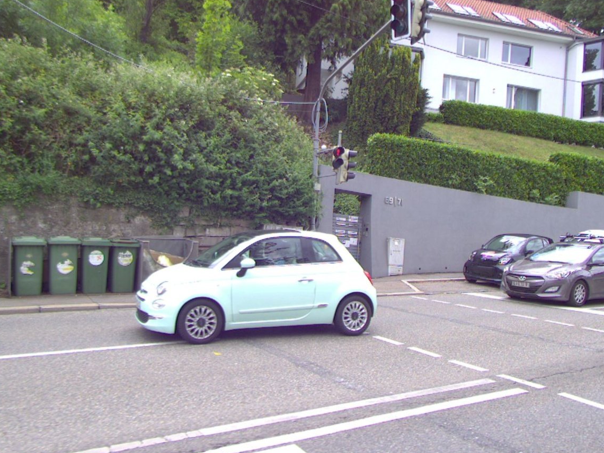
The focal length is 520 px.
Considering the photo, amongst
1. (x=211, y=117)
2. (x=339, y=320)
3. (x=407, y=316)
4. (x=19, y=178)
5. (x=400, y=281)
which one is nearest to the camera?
(x=339, y=320)

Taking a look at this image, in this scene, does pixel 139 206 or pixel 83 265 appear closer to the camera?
pixel 83 265

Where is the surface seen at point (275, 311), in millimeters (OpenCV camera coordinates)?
(-371, 1132, 7148)

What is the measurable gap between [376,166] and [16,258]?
38.5 feet

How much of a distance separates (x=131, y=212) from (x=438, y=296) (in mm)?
7135

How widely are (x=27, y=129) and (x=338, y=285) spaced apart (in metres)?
7.39

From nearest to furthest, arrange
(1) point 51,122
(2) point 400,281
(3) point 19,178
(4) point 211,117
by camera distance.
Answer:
(3) point 19,178, (1) point 51,122, (4) point 211,117, (2) point 400,281

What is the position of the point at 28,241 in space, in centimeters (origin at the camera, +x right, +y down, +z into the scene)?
(-500, 27, 930)

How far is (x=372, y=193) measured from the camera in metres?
16.9

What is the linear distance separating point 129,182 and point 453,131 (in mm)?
22379

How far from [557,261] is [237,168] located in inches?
307

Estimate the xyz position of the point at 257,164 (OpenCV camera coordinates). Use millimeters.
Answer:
(-1087, -1448, 12736)

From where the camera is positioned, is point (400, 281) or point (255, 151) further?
point (400, 281)

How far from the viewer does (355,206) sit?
702 inches

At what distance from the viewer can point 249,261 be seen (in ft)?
22.9

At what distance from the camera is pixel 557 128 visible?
33.3 meters

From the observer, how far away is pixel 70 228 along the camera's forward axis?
10482 millimetres

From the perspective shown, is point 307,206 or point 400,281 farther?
point 400,281

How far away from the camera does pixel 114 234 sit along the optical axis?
10287 millimetres

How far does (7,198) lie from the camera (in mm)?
9827

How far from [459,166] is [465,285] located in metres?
6.33

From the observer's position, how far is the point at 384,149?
1794 cm

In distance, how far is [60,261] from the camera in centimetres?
961
